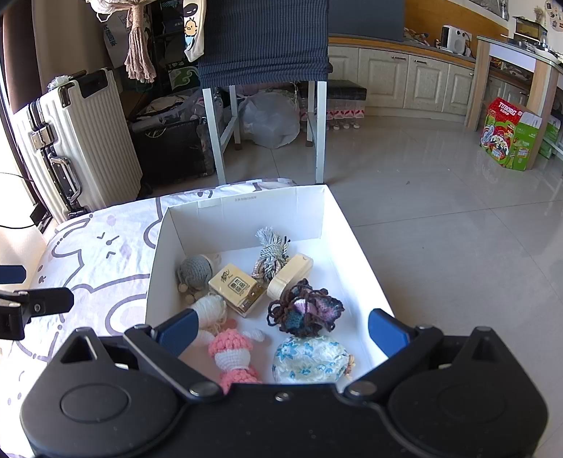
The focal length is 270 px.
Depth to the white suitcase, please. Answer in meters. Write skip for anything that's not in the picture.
0.507

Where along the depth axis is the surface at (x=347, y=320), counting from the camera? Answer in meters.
0.367

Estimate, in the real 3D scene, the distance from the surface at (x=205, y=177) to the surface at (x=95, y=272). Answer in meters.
0.622

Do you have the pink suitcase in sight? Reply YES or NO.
NO

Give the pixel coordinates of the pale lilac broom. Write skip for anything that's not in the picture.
skip

